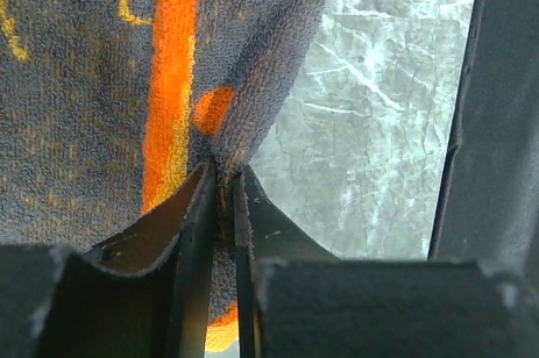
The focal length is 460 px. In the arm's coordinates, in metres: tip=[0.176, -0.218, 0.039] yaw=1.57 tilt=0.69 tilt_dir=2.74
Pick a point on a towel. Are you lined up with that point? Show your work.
Towel: at (127, 51)
Spot straight below the gripper: (203, 141)
Offset right in the picture ≈ -0.029 m
Offset up in the picture ≈ 0.039 m
Picture right, in the arm's axes = (cos(yaw), sin(yaw)) = (cos(1.57), sin(1.57)) = (0.001, 1.000)
Picture up, in the arm's axes = (-sin(yaw), cos(yaw)) = (-1.000, 0.001)
Move = offset right · picture right + offset up · picture up = -0.029 · (0.001, 1.000) + 0.039 · (-1.000, 0.001) = (-0.039, -0.029) m
New position = tip + move = (0.176, -0.218) + (-0.039, -0.029) = (0.137, -0.247) m
Length of the move = √((-0.039)² + (-0.029)²) = 0.049 m
Lined up (within 0.02 m)? 0.049 ≥ 0.02, so no
